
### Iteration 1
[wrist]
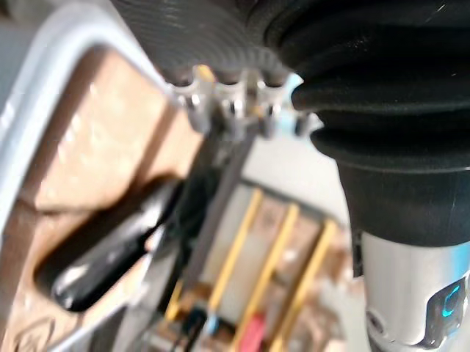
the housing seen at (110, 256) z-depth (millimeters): 357
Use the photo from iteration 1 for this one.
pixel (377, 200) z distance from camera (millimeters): 64

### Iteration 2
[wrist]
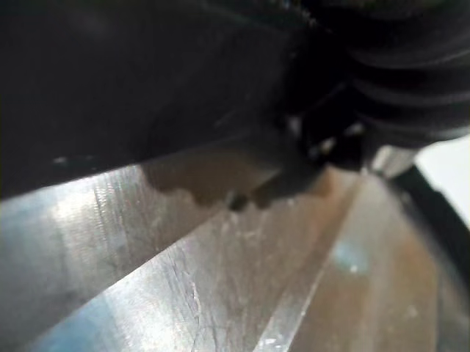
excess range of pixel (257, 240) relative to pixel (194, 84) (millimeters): 25
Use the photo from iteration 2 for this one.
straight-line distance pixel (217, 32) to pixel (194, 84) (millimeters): 11
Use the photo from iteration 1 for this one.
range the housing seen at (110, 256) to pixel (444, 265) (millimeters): 409
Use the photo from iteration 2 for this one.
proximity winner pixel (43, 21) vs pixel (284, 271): pixel (43, 21)
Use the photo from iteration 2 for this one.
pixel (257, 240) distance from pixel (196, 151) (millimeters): 36
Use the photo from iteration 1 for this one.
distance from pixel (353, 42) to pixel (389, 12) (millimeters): 8
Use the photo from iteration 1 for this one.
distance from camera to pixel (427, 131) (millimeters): 50
